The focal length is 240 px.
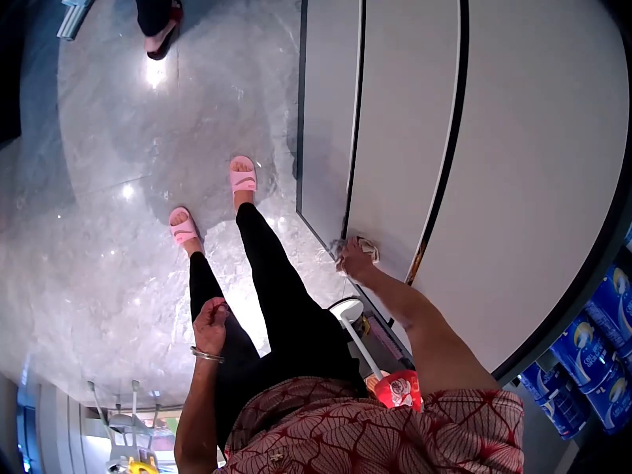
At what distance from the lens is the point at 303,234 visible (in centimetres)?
115.7

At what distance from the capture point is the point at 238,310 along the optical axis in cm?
118.9

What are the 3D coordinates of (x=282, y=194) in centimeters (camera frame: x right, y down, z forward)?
(-13.4, -16.9, 95.7)

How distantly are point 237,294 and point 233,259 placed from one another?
21.4 centimetres

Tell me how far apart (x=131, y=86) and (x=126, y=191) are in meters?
0.370

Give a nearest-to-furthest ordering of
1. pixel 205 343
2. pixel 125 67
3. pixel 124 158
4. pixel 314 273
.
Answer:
pixel 205 343, pixel 125 67, pixel 124 158, pixel 314 273

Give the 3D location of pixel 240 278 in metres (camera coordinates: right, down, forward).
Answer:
(-0.352, 0.195, 1.098)

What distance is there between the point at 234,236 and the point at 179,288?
0.371 metres

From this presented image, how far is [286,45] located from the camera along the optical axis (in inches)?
24.74

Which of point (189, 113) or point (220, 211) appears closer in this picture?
point (189, 113)

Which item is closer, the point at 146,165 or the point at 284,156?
the point at 146,165

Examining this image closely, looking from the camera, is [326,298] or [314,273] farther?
[326,298]

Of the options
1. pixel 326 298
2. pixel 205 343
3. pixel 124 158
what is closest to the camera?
pixel 205 343

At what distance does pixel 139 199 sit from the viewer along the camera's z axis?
704mm

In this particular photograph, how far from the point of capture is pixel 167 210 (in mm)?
782

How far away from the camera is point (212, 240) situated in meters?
0.933

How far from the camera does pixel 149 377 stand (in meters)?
1.218

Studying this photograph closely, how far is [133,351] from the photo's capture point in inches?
40.49

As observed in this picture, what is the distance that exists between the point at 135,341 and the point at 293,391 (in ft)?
4.069

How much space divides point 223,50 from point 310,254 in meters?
0.974

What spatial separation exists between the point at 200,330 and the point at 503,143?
7.884 ft

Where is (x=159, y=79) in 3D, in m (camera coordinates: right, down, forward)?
(-0.479, -0.488, 0.518)

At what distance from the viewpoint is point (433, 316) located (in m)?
0.315
